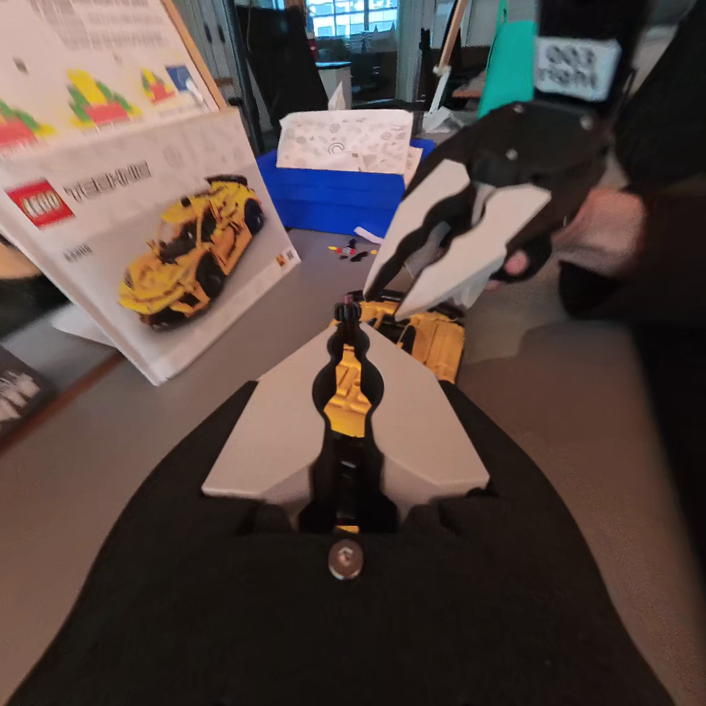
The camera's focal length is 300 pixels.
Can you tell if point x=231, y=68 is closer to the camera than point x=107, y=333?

No.

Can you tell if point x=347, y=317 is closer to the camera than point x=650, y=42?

Yes.

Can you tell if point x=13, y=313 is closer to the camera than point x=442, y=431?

No.

